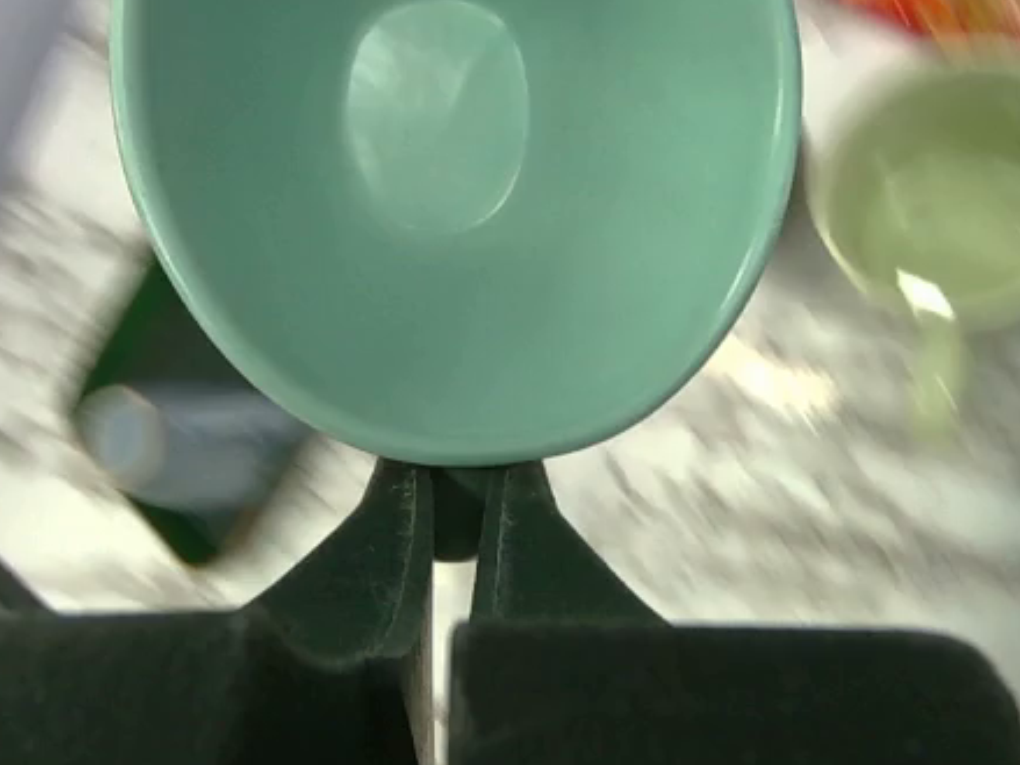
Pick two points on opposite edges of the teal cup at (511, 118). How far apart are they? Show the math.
Real size ≈ 8.6 cm
Edge pixels: (117, 118), (798, 118)
Size in pixels = 798 − 117 = 681 px
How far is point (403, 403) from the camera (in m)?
0.12
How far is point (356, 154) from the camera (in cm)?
15.2
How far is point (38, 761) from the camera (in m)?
0.03
